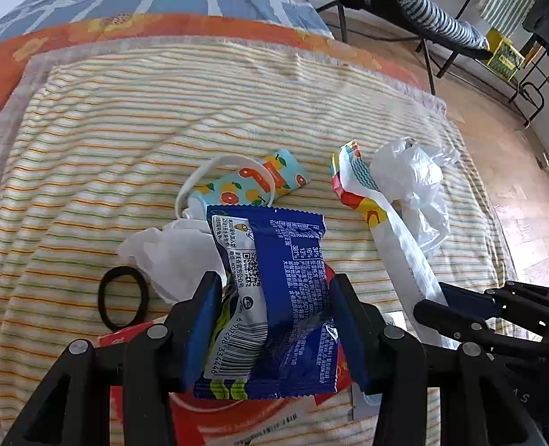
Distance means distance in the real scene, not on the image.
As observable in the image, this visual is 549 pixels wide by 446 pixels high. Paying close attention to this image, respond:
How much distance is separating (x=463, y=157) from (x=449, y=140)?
35 mm

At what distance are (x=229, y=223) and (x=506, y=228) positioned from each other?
120.4 cm

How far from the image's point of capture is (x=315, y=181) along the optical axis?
0.758ft

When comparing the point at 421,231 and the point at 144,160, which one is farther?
the point at 421,231

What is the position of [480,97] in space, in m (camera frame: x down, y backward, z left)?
(-0.894, -1.433, -1.514)

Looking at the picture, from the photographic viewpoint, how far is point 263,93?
265mm

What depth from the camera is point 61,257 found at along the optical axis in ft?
0.476

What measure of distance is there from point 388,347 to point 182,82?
274 mm

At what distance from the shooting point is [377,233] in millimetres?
177

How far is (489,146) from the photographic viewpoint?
1.091 metres

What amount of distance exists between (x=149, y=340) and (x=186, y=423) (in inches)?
2.76

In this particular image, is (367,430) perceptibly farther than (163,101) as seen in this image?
No

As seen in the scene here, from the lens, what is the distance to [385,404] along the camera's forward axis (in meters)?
0.054

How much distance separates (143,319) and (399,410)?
151 mm

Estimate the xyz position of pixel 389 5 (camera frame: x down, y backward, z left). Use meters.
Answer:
(-0.668, -0.595, -0.360)

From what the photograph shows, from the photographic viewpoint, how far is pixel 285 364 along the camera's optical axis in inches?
4.08

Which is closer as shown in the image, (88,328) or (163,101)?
(88,328)

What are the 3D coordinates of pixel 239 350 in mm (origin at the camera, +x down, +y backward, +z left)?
(50, -99, 13)

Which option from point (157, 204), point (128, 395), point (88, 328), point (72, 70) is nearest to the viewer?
point (128, 395)

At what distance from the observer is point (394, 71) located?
0.452m

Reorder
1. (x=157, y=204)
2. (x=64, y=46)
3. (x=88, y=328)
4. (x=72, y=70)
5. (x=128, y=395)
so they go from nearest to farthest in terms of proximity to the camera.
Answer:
(x=128, y=395), (x=88, y=328), (x=157, y=204), (x=72, y=70), (x=64, y=46)

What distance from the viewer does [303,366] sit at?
4.20 inches

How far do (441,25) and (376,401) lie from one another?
1.013 m
